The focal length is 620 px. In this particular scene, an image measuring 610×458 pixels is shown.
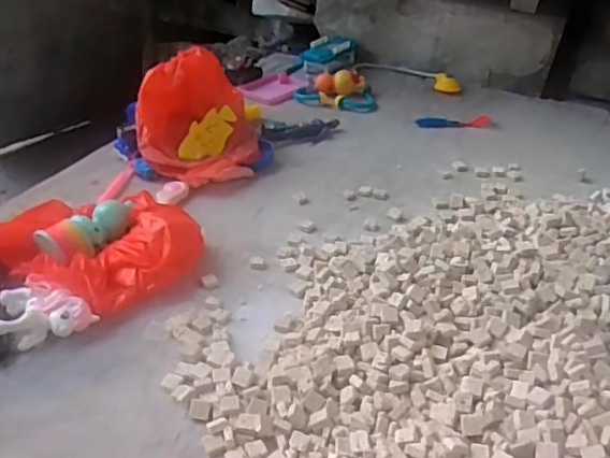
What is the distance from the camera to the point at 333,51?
116.3cm

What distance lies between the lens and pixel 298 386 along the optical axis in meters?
0.527

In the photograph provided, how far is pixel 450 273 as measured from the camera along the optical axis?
62.0 cm

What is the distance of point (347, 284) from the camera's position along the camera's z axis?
0.634 m

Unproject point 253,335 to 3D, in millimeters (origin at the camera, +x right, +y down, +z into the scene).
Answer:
(-49, 103, 600)

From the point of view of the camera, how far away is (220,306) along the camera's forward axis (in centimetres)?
63.5

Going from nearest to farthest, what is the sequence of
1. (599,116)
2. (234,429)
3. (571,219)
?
(234,429) < (571,219) < (599,116)

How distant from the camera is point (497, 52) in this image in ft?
3.737

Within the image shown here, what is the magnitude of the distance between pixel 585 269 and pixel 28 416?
20.46 inches

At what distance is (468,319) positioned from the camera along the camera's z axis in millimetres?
574

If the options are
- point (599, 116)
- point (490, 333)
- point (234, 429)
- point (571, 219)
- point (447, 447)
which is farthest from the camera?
point (599, 116)

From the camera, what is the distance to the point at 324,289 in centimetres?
64.3

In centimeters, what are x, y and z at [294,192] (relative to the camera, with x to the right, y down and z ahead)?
(-1.4, -4.8, 82.2)

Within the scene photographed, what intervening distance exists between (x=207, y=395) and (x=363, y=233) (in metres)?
0.295

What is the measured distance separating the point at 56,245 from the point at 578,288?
0.525m

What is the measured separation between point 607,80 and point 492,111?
26.6 cm

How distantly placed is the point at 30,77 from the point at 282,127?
0.967 m

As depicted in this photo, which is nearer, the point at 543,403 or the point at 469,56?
the point at 543,403

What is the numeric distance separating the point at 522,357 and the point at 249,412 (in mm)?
231

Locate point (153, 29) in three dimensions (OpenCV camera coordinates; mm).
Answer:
(-353, -463, 1443)

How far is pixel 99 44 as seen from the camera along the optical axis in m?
1.622

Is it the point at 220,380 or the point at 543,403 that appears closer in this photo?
the point at 543,403

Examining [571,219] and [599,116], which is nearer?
[571,219]
